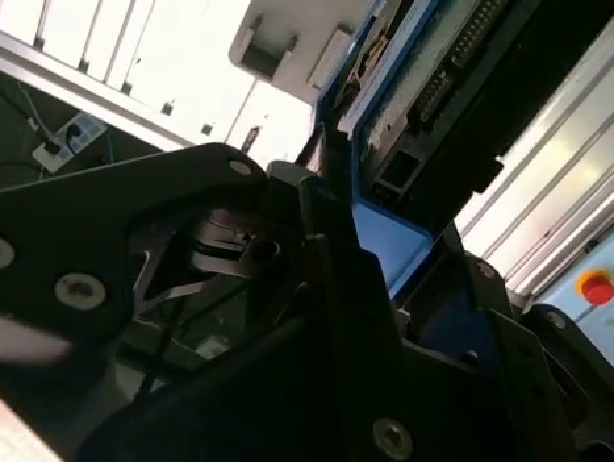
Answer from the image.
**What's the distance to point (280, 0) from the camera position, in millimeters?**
I'd estimate 421 mm.

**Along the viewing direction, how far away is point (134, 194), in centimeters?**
Estimated at 8.8 cm.

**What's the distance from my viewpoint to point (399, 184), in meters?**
Depth: 0.120 m.

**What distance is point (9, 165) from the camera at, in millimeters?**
1502 mm, roughly.

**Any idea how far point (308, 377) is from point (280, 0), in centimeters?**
Somewhere around 40.4 cm.

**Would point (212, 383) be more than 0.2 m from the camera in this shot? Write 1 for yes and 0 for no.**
0

